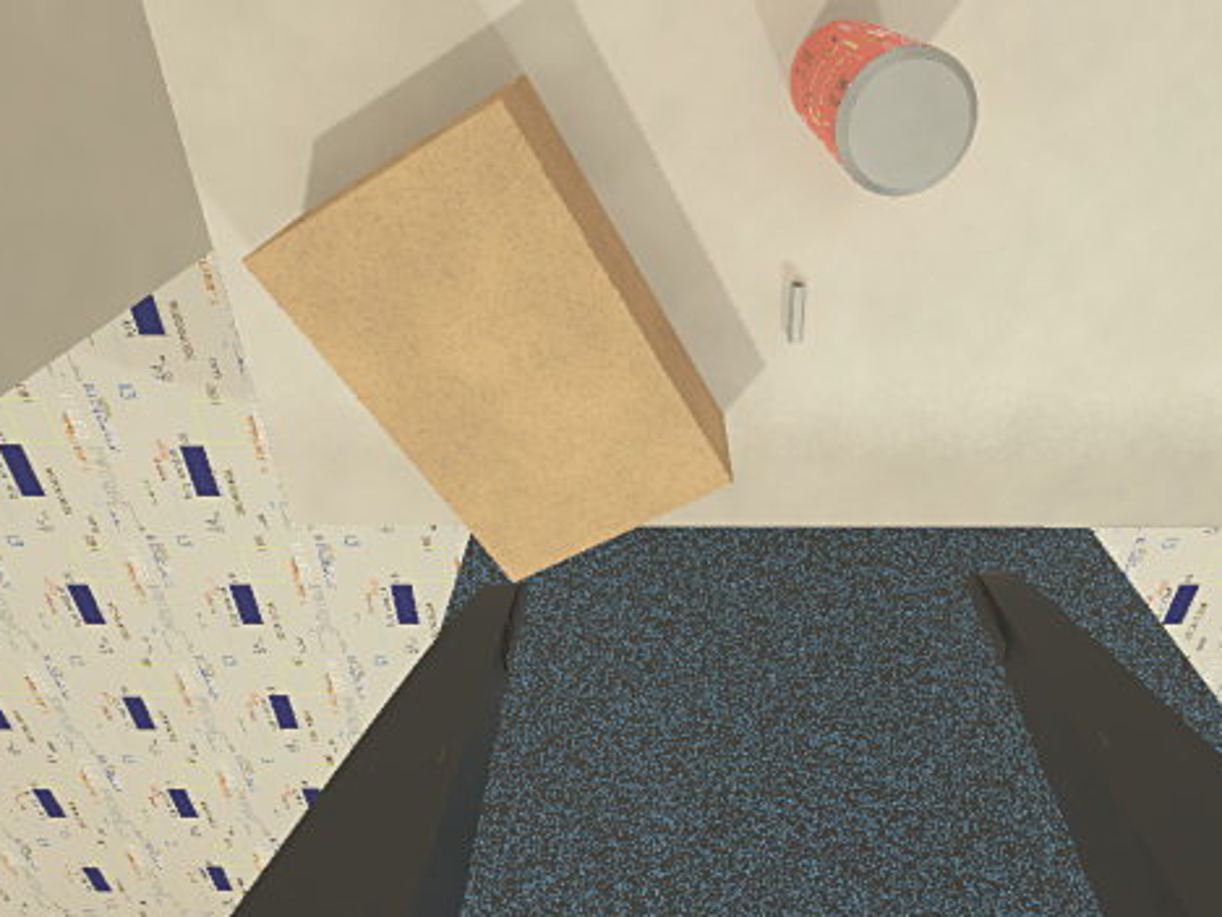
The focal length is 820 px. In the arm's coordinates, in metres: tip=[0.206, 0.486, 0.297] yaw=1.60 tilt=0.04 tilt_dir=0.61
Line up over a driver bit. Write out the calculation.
Driver bit: at (795, 312)
Where the gripper would land: (687, 168)
Gap right in the picture ≈ 0.060 m
Gap up in the picture ≈ -0.081 m
Picture right, in the arm's axes = (cos(yaw), sin(yaw)) = (cos(1.60), sin(1.60)) = (-0.029, 1.000)
Picture up, in the arm's axes = (-sin(yaw), cos(yaw)) = (-1.000, -0.029)
Move = gap right * picture right + gap up * picture up = 0.060 * (-0.029, 1.000) + (-0.081) * (-1.000, -0.029) = (0.079, 0.062) m
Goal = tip + move = (0.206, 0.486) + (0.079, 0.062) = (0.285, 0.548) m
Length of the move = sqrt(0.079^2 + 0.062^2) = 0.100 m
Lined up before the move (within 0.02 m)? 0.100 >= 0.02, so no
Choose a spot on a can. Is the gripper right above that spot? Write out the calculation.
Can: at (883, 105)
Where the gripper would land: (687, 168)
Gap right in the picture ≈ 0.068 m
Gap up in the picture ≈ 0.048 m
Picture right, in the arm's axes = (cos(yaw), sin(yaw)) = (cos(1.60), sin(1.60)) = (-0.029, 1.000)
Picture up, in the arm's axes = (-sin(yaw), cos(yaw)) = (-1.000, -0.029)
Move = gap right * picture right + gap up * picture up = 0.068 * (-0.029, 1.000) + 0.048 * (-1.000, -0.029) = (-0.050, 0.067) m
Goal = tip + move = (0.206, 0.486) + (-0.050, 0.067) = (0.156, 0.553) m
Length of the move = sqrt((-0.050)^2 + 0.067^2) = 0.084 m
Lined up (within 0.02 m)? 0.084 >= 0.02, so no
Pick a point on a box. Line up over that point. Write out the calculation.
Box: at (502, 335)
Where the gripper would land: (687, 168)
Gap right in the picture ≈ -0.096 m
Gap up in the picture ≈ -0.058 m
Picture right, in the arm's axes = (cos(yaw), sin(yaw)) = (cos(1.60), sin(1.60)) = (-0.029, 1.000)
Picture up, in the arm's axes = (-sin(yaw), cos(yaw)) = (-1.000, -0.029)
Move = gap right * picture right + gap up * picture up = -0.096 * (-0.029, 1.000) + (-0.058) * (-1.000, -0.029) = (0.061, -0.094) m
Goal = tip + move = (0.206, 0.486) + (0.061, -0.094) = (0.267, 0.392) m
Length of the move = sqrt(0.061^2 + (-0.094)^2) = 0.112 m
Lined up before the move (within 0.02 m)? 0.112 >= 0.02, so no
